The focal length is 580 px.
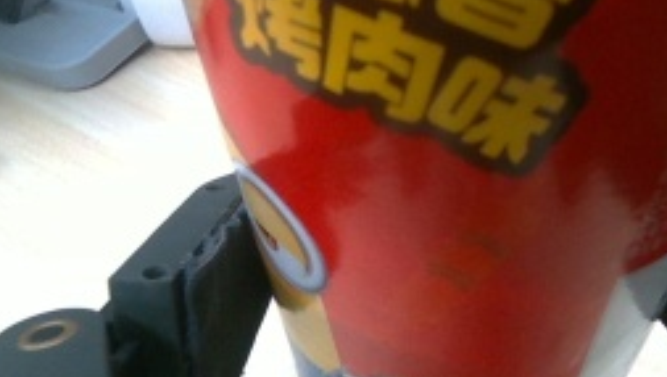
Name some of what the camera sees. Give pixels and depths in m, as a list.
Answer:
- can [470,151]: 0.044 m

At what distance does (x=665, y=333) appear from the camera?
0.421 ft

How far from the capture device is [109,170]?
193 mm

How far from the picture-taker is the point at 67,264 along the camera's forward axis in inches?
6.58

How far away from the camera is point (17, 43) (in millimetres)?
231

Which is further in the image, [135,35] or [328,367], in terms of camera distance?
[135,35]

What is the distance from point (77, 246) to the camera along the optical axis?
172 mm

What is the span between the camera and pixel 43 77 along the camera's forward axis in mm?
225

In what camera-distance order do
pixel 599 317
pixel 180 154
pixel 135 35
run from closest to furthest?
pixel 599 317
pixel 180 154
pixel 135 35

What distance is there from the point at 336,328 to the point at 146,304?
0.021 metres

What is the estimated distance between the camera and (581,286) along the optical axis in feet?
0.177

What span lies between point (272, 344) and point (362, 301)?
0.087m

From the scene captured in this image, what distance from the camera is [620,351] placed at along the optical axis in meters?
0.068

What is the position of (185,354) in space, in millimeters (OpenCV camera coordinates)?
(-17, 20, 71)

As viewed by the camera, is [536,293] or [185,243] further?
[185,243]

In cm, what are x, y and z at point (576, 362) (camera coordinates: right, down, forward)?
(2.8, 2.0, 6.4)

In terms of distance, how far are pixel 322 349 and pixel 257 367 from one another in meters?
0.071
